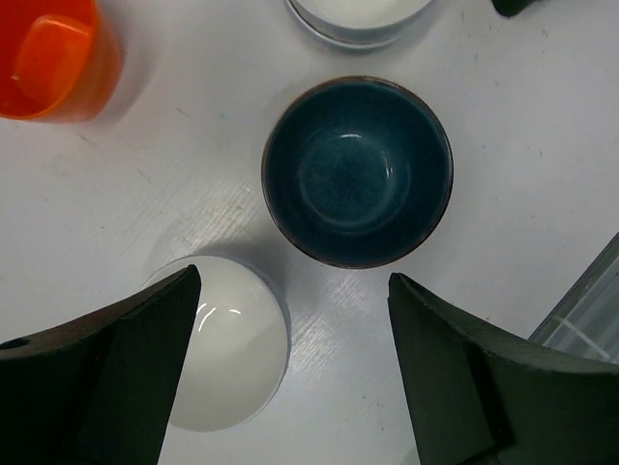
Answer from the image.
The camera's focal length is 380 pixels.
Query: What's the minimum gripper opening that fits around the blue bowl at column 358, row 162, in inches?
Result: about 5.5 in
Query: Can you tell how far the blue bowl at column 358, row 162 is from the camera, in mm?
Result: about 332 mm
